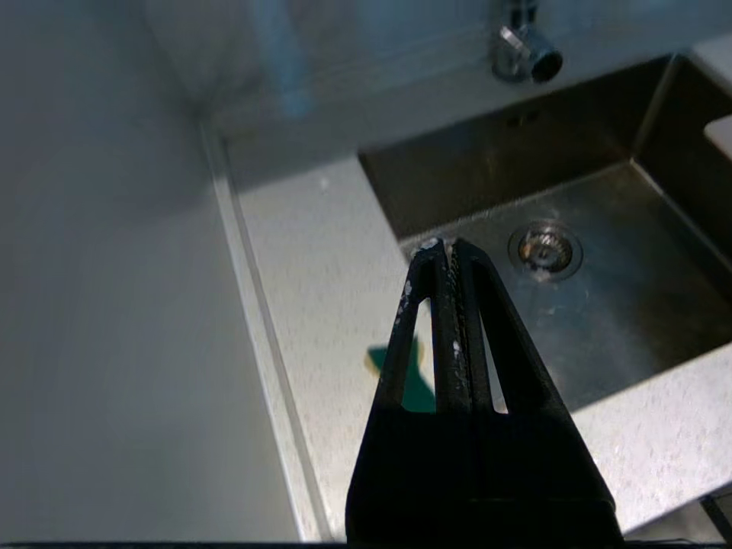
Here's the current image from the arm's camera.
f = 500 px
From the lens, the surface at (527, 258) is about 78 centimeters away.
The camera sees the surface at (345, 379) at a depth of 48 centimeters.
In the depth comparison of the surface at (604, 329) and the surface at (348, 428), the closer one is the surface at (348, 428).
